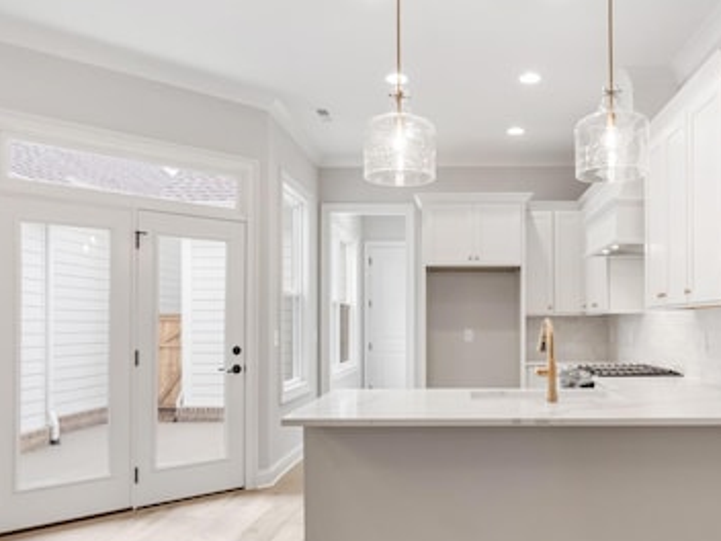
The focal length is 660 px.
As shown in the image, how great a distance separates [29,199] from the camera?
4151 mm

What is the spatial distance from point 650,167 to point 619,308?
1610 millimetres

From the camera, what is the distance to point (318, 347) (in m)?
6.46

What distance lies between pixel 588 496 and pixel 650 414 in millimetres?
485

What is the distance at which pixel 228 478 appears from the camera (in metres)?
4.73

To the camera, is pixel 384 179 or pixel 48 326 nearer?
pixel 384 179

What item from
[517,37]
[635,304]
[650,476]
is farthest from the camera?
[635,304]

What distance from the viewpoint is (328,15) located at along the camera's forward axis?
3.73m

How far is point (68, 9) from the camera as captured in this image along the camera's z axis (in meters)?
3.90

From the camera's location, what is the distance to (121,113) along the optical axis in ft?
14.8

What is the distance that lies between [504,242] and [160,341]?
302 centimetres

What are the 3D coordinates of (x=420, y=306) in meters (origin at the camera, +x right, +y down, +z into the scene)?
(0.58, 0.34, 6.12)

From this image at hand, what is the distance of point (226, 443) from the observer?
4.75 meters

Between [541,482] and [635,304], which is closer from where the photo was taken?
[541,482]

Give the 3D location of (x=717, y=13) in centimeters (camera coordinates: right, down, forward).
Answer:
(187, -134, 332)

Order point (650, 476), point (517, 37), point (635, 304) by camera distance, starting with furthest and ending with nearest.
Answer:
1. point (635, 304)
2. point (517, 37)
3. point (650, 476)

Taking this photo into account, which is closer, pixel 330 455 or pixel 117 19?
pixel 330 455

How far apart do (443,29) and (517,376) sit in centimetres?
354

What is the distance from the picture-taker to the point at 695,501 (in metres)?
2.47

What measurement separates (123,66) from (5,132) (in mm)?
808

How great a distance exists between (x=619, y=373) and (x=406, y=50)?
8.17ft

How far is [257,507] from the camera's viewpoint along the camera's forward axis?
171 inches

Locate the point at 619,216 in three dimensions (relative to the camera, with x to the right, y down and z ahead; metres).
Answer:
(1.73, -0.36, 4.23)
